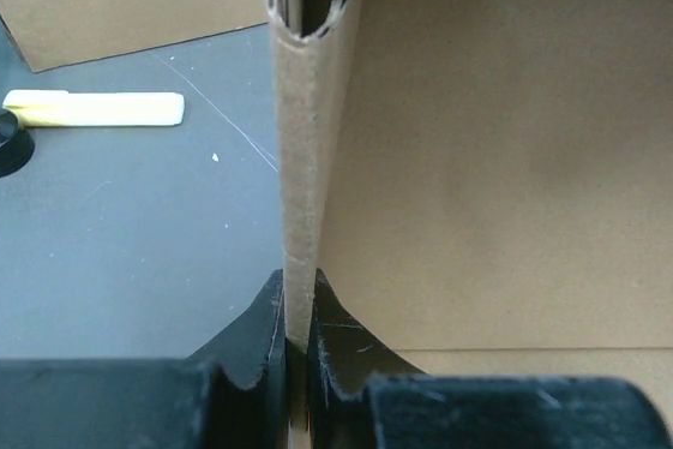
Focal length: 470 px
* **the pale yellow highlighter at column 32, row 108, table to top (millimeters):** 18
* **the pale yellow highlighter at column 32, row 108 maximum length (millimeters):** 113
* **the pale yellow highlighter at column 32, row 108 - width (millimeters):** 21
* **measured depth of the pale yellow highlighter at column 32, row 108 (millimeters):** 297
